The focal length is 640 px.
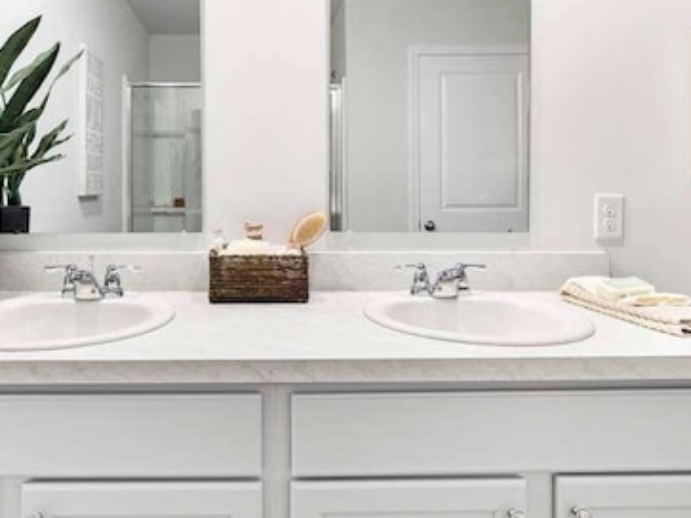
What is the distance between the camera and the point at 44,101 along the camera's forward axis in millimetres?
1519

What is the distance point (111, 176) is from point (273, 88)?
1.62 ft

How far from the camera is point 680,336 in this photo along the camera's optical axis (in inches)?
50.9

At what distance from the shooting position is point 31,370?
1006 mm

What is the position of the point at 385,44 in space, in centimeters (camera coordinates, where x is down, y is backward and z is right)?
(-58, -169, 10)

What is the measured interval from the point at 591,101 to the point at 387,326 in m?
0.93

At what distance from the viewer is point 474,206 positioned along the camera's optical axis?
1.76 m

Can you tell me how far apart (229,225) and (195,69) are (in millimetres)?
425

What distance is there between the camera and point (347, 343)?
118cm

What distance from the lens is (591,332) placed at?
127 centimetres

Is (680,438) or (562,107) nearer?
(680,438)

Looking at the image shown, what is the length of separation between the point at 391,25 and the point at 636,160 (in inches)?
29.7

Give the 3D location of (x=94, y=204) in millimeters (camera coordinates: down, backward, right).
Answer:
(-145, -1632, -674)

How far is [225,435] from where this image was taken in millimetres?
1082

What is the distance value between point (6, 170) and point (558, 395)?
1.24 meters

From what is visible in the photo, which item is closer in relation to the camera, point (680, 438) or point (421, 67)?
point (680, 438)

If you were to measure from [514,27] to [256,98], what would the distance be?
716 millimetres

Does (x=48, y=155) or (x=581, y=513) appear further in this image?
(x=48, y=155)

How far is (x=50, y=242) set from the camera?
5.30 ft

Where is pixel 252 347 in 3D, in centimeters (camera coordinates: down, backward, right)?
(15, -112, -17)

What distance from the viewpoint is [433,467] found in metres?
1.13
